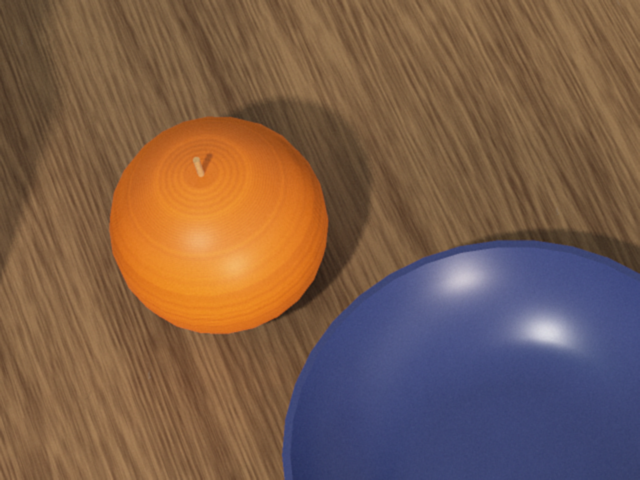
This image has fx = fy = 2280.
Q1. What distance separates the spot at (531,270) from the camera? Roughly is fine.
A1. Approximately 866 millimeters

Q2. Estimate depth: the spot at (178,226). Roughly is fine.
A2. Approximately 840 millimeters

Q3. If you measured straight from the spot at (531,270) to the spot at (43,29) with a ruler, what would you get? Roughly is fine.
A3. Approximately 253 millimeters

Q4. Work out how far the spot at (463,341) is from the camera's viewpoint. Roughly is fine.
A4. Approximately 873 millimeters

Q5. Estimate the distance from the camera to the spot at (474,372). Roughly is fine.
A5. Approximately 871 millimeters

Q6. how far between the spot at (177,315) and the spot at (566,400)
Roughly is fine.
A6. Approximately 151 millimeters

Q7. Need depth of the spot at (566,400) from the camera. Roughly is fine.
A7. Approximately 861 millimeters

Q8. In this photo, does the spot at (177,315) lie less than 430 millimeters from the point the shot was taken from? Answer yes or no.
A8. No

